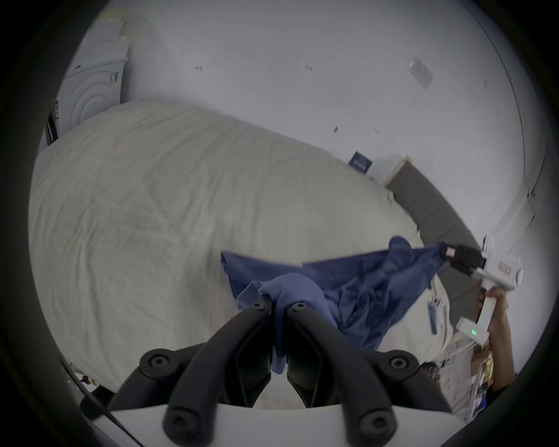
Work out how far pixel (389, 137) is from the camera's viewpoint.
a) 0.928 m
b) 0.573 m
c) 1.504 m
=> a)
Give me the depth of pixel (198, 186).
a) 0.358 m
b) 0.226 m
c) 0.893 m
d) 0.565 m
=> a)
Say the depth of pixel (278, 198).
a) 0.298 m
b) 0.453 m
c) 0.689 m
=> b)
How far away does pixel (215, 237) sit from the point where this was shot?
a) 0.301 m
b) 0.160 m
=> a)
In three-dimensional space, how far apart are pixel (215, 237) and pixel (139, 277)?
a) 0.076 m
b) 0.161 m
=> b)
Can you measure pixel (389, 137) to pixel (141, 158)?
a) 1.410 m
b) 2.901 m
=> a)
